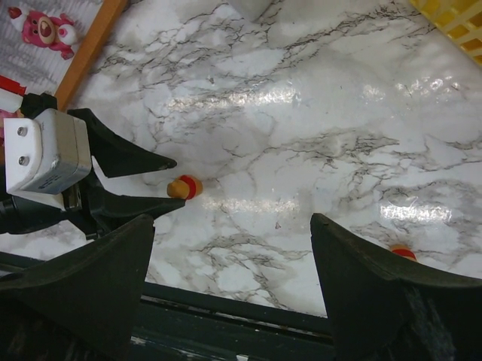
Q1. How much reach is still needed along the approach axis to get level with the orange figurine at (186, 187)?
A1. 0.131 m

Q2. Relative to the gripper, how far over to the left or right is the orange figurine at (186, 187)?
A2. 0.057 m left

Q3. how much to nudge the hand left or right for the yellow basket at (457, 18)
A3. 0.157 m right

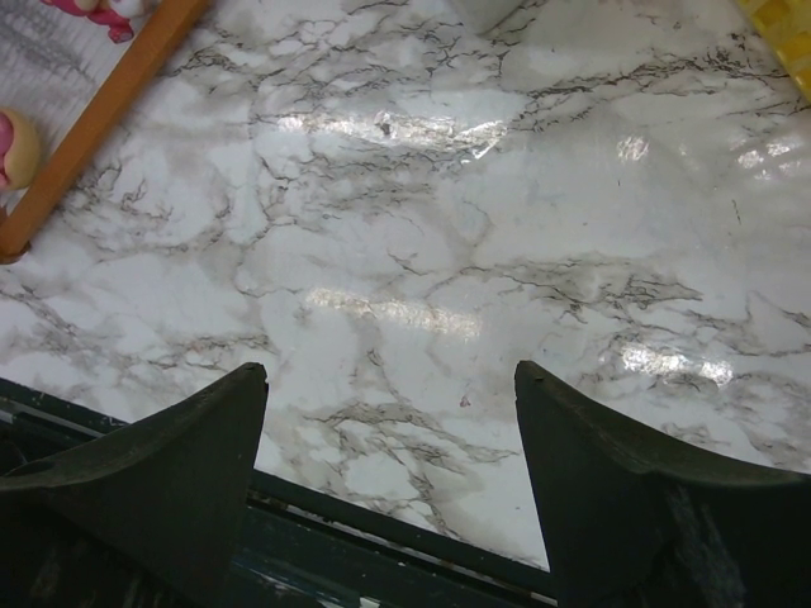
Q4. How much reach is still needed along the approach axis to get level with the yellow basket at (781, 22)?
A4. 0.143 m

Q5. Relative to the gripper, how far over to the left or right is the yellow basket?
A5. 0.164 m right

